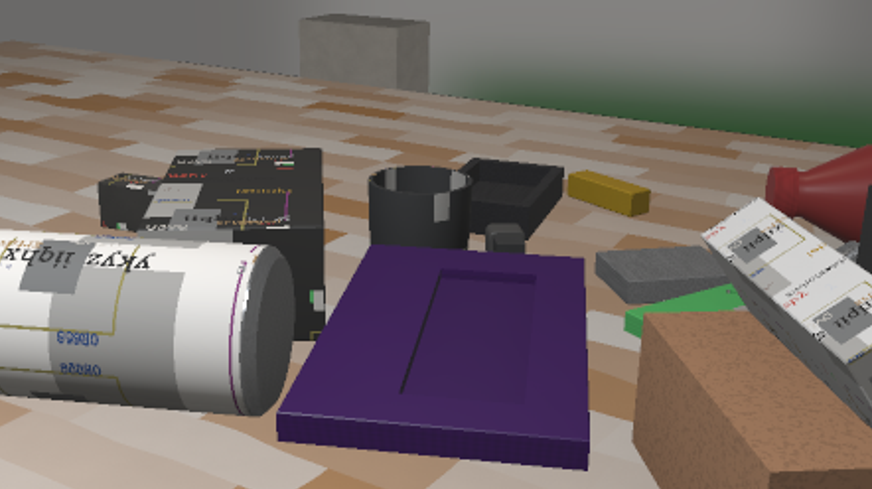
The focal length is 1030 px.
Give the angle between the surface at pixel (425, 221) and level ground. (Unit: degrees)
89
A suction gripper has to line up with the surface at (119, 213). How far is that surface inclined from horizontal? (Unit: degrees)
90
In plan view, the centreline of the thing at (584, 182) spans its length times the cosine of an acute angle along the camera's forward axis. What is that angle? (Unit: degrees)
38
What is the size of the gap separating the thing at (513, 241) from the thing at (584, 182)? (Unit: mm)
99
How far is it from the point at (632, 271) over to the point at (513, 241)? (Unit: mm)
68
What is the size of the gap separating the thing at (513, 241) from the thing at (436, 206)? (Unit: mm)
9
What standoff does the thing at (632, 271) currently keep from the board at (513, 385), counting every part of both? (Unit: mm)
9
